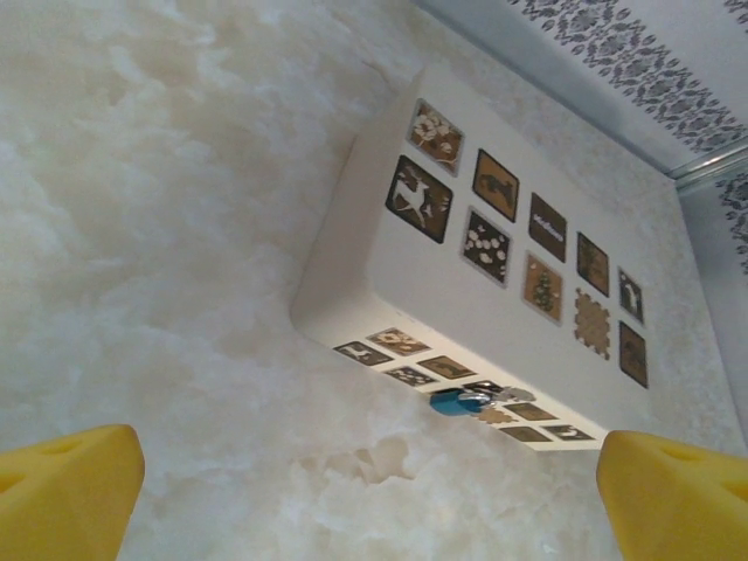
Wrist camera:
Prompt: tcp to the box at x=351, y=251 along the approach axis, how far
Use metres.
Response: 0.146m

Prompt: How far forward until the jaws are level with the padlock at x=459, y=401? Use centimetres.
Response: 15.7cm

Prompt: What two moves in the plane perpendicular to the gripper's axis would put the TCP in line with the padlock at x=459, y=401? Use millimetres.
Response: Right by 56mm, down by 120mm

